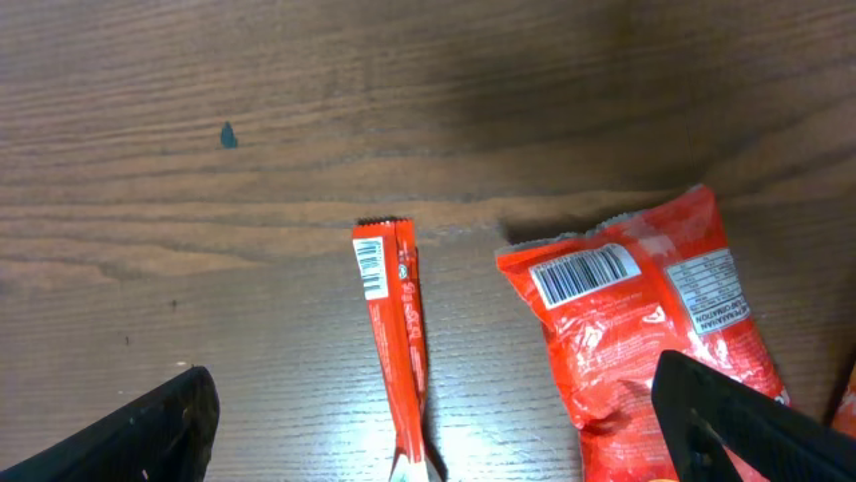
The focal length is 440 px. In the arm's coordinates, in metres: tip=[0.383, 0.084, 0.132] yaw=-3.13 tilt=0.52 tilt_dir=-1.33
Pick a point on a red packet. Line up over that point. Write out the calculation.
Red packet: pixel (629, 287)
Where the gripper would land: (459, 324)
Gap right in the picture ≈ 0.076 m
Gap up in the picture ≈ 0.022 m
Picture right, in the arm's axes = (cos(yaw), sin(yaw)) = (cos(-3.13), sin(-3.13)) = (-1.000, -0.012)
Picture up, in the arm's axes = (-sin(yaw), cos(yaw)) = (0.012, -1.000)
Move = gap right × picture right + gap up × picture up = 0.076 × (-1.000, -0.012) + 0.022 × (0.012, -1.000) = (-0.076, -0.023) m
New position = tip + move = (0.383, 0.084) + (-0.076, -0.023) = (0.307, 0.061) m
Distance to move = √((-0.076)² + (-0.023)²) = 0.079 m
Lined up before the move (within 0.02 m)? 0.079 ≥ 0.02, so no
